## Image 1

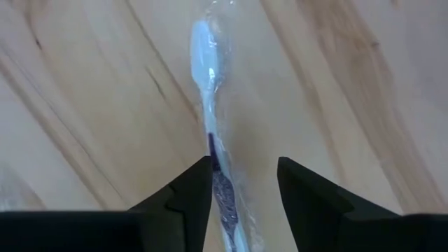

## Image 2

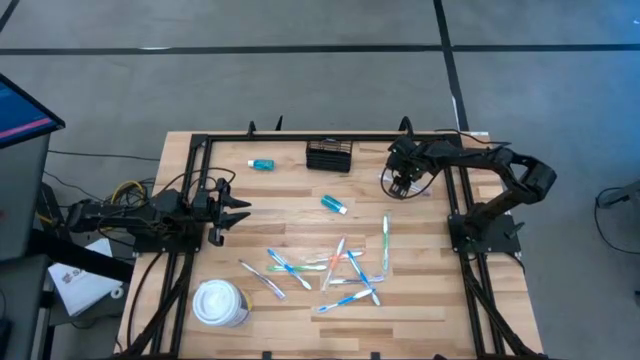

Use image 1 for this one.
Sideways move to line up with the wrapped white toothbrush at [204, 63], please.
2.1 centimeters to the left
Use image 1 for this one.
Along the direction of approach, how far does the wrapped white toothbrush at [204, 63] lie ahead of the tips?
Roughly 2.9 centimeters
